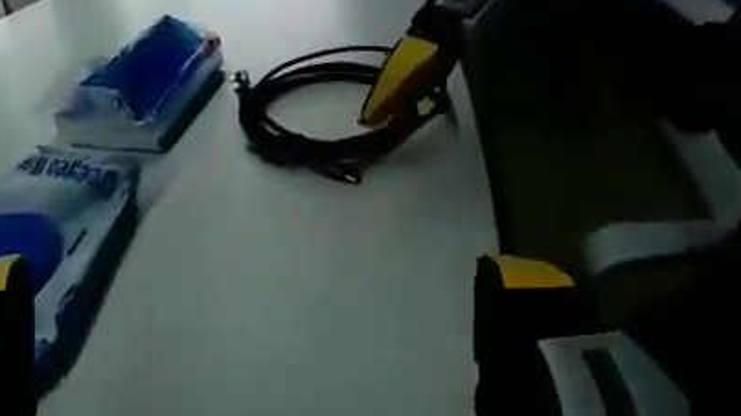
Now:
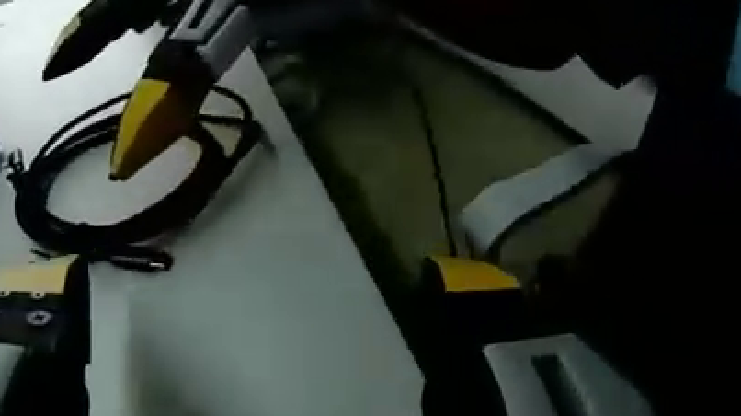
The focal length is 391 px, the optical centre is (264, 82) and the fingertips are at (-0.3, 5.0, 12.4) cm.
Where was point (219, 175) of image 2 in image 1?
[411, 127]
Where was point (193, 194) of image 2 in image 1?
[391, 135]
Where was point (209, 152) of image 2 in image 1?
[409, 110]
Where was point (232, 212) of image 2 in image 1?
[417, 162]
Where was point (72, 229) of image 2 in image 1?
[289, 137]
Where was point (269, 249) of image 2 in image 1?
[436, 193]
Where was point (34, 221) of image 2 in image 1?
[251, 126]
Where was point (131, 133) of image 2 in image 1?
[394, 83]
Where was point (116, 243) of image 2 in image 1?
[321, 155]
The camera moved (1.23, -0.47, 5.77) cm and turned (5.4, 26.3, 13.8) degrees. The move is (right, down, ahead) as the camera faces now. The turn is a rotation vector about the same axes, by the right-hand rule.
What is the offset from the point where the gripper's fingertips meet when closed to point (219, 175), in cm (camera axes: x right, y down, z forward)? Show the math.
Same point in image 1: (411, 127)
Lens distortion: too large to triangulate
Depth by eye ≈ 18.4 cm
Right of the camera = (x - centre x) × depth / focal length = (219 - 264) × 18.4 / 391 = -2.1 cm
Down from the camera = (y - centre y) × depth / focal length = (175 - 82) × 18.4 / 391 = 4.4 cm
Offset = (right, down, depth) - fingertips = (-2.1, 4.4, 18.4) - (-0.3, 5.0, 12.4) = (-1.8, -0.6, 6.0) cm
Between the fingers? no
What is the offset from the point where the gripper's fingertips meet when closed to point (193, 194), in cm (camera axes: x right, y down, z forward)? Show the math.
Same point in image 1: (391, 135)
Lens distortion: too large to triangulate
Depth by eye ≈ 17.3 cm
Right of the camera ≈ -3.2 cm
Down from the camera ≈ 5.2 cm
Offset = (right, down, depth) - fingertips = (-3.2, 5.2, 17.3) - (-0.3, 5.0, 12.4) = (-2.9, 0.2, 4.9) cm
Between the fingers? no
